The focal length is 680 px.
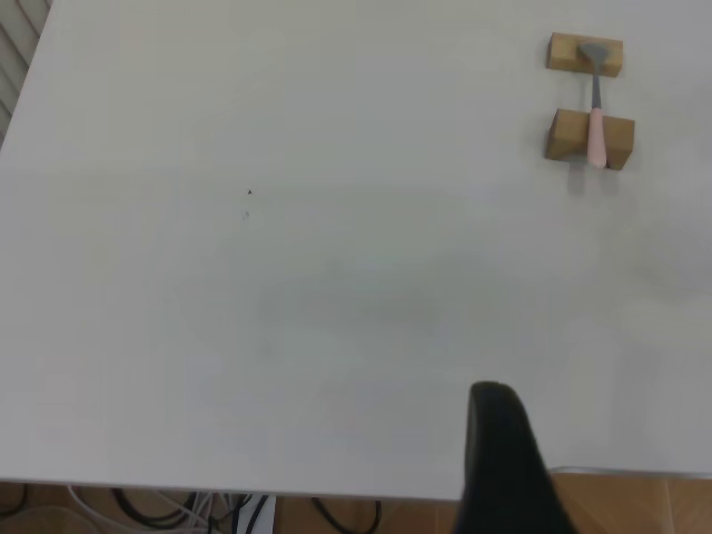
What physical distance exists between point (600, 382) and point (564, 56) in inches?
11.51

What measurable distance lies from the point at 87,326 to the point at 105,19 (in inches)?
12.50

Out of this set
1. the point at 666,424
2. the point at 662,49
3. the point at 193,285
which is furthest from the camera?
the point at 662,49

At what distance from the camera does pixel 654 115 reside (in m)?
0.589

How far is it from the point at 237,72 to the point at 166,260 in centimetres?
19.6

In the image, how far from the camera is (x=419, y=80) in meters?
0.614

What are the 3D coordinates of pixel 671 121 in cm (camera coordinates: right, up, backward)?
(26.2, 13.1, -58.6)

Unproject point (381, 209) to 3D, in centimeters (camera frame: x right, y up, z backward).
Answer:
(1.4, 5.4, -55.8)

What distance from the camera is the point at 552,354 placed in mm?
500

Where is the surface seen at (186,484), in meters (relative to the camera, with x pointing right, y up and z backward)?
(-0.121, -0.143, -0.470)

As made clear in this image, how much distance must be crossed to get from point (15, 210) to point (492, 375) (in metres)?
0.407

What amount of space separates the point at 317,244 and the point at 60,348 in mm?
208

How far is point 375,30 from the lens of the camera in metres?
0.642

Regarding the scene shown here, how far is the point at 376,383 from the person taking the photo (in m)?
0.494

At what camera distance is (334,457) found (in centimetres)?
47.3

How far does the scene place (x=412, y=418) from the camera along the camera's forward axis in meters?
0.482

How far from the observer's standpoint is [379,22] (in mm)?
645

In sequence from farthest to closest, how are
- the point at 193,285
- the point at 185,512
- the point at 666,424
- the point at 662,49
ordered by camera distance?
the point at 185,512 > the point at 662,49 > the point at 193,285 > the point at 666,424

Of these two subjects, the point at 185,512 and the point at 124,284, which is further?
the point at 185,512

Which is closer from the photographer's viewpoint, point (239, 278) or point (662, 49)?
point (239, 278)

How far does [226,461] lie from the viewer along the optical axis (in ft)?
1.555

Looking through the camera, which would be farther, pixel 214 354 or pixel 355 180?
pixel 355 180

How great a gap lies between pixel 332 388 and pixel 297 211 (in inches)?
6.02
